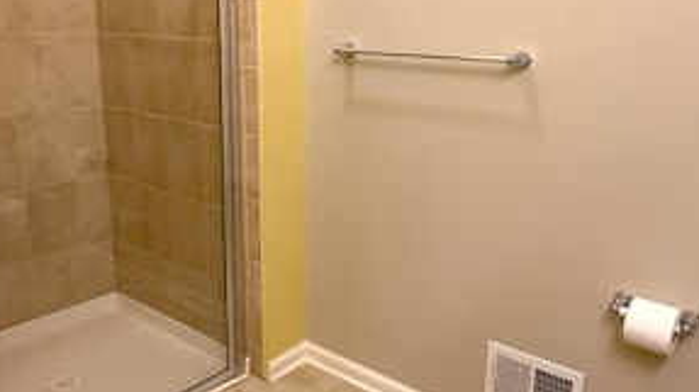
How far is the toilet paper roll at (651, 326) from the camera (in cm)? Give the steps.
Edge pixels: (623, 315), (678, 330)
Physical size ≈ 13.0 cm
Size in pixels = √((678 - 623)² + (330 - 315)²) = 57 px
Focal length ≈ 610 px
Depth = focal length × physical size / size in pixels = 610 × 13.0 / 57 = 139.1 cm
